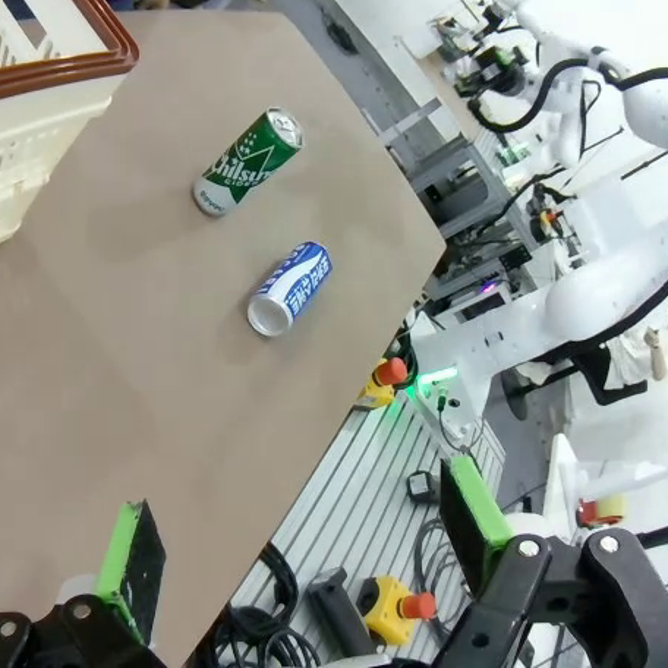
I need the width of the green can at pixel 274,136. roughly 4.7 centimeters
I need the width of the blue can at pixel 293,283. roughly 4.8 centimeters
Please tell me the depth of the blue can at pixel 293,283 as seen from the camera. roughly 54.7 centimeters
